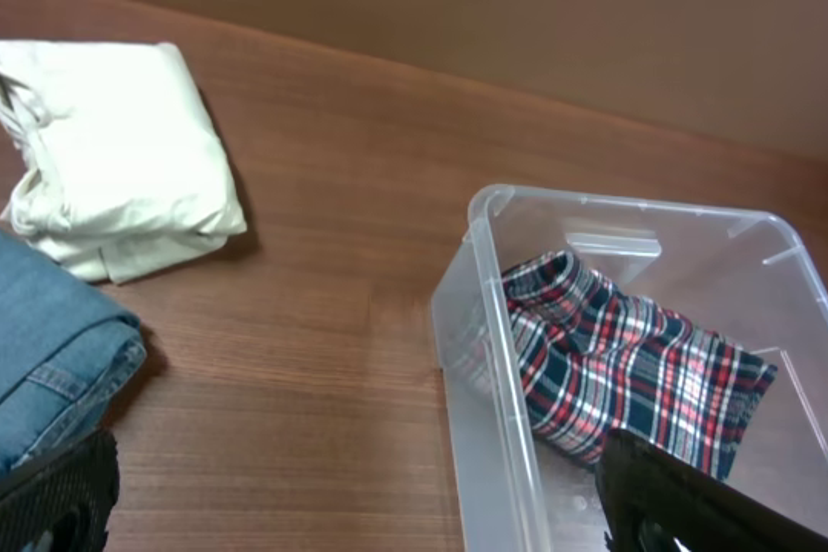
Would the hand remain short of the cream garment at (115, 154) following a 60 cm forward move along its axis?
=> no
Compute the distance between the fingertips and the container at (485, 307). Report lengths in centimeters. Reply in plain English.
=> Approximately 21.6 cm.
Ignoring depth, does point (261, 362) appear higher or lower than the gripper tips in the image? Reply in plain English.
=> In the image, point (261, 362) appears higher than the gripper tips.
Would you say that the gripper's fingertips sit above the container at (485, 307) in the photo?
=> No.
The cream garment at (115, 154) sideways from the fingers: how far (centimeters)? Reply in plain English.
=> Looks like 17.9 cm to the left.
